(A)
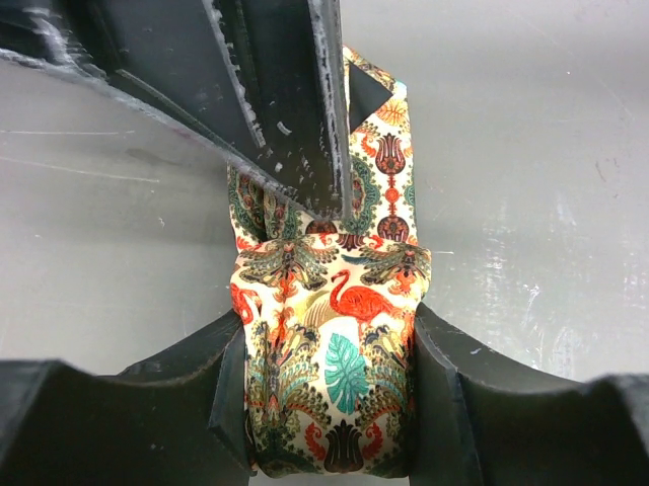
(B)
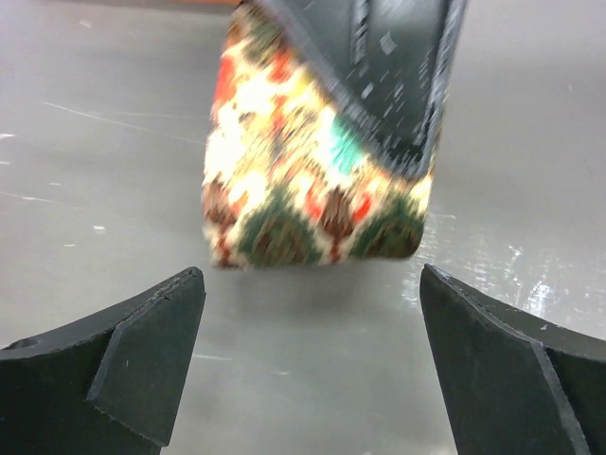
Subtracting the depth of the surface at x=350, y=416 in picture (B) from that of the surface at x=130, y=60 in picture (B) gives 0.104 m.
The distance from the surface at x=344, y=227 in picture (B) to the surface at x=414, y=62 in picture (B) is 0.049 m.
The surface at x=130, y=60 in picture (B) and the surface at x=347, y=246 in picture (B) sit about 0.251 m from each other.
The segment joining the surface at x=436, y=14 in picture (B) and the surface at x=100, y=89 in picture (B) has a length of 0.265 m.
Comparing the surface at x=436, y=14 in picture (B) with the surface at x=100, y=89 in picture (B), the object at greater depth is the surface at x=100, y=89 in picture (B).
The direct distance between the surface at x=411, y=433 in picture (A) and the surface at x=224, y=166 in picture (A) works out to 0.126 m.
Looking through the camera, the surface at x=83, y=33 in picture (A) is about 0.081 m away.
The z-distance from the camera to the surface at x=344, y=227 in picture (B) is 0.114 m.
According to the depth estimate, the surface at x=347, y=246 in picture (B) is 0.124 m from the camera.
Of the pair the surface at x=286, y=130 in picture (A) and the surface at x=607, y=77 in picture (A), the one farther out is the surface at x=607, y=77 in picture (A).
